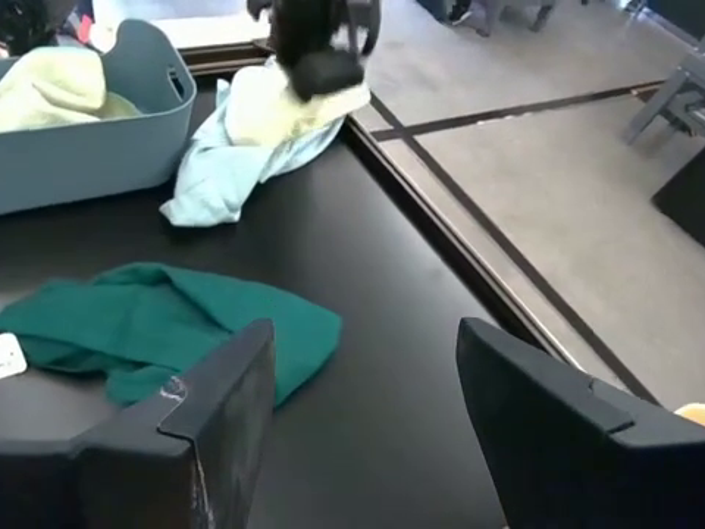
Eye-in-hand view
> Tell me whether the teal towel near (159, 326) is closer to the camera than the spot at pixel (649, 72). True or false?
true
